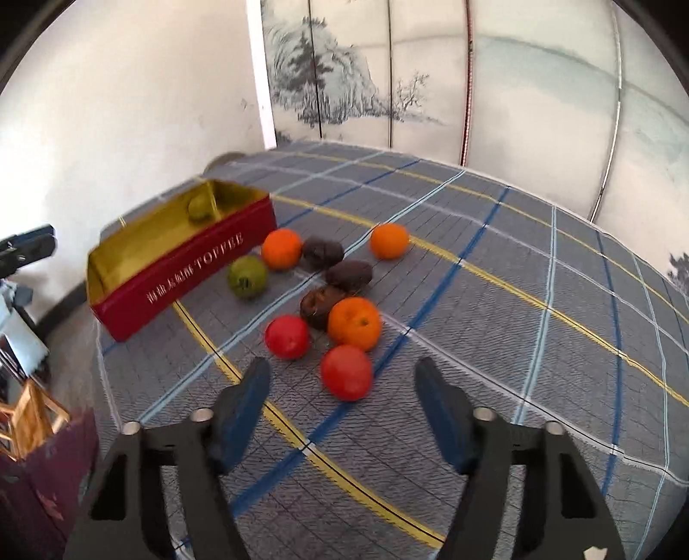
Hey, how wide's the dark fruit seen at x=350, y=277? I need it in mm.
The span of the dark fruit seen at x=350, y=277 from edge to edge is 26 mm.
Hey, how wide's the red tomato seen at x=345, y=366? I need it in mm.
The span of the red tomato seen at x=345, y=366 from edge to edge is 30 mm.
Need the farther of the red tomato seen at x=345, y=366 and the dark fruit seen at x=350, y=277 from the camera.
Of the red tomato seen at x=345, y=366 and the dark fruit seen at x=350, y=277, the camera is farther from the dark fruit.
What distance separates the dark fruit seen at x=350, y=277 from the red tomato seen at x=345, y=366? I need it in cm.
The segment joining the dark fruit seen at x=350, y=277 and the red tomato seen at x=345, y=366 has a length of 8.2 cm.
